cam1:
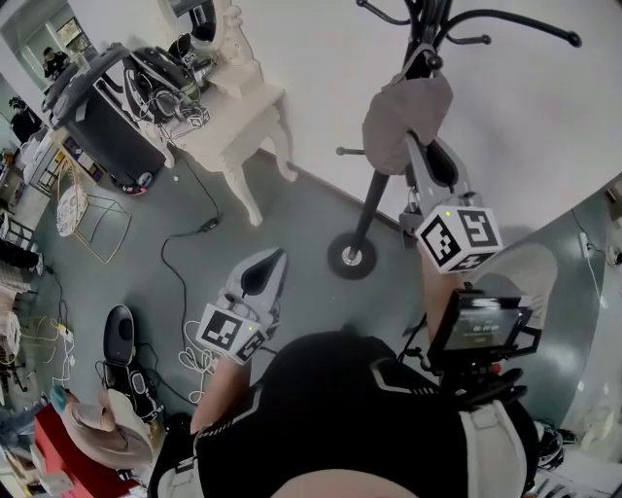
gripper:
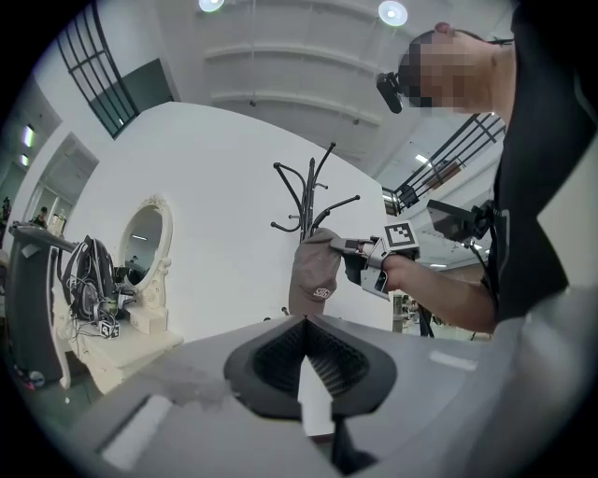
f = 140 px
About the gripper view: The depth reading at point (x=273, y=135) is 112.7 cm.
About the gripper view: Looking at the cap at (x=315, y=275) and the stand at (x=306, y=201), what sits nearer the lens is the cap.
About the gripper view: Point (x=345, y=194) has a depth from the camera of 99.0 cm.
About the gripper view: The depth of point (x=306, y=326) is 10.1 cm.
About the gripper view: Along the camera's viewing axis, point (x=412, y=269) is 22.8 cm out.
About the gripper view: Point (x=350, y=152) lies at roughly 460.3 cm from the camera.
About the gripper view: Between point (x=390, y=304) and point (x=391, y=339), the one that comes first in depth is point (x=391, y=339).
